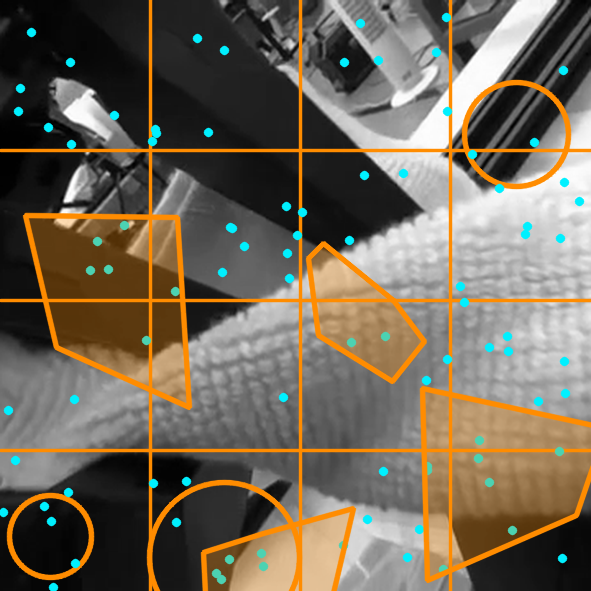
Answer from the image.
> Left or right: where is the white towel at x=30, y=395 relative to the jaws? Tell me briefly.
Should be left.
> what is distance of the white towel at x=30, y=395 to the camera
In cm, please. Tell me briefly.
7 cm from the camera.
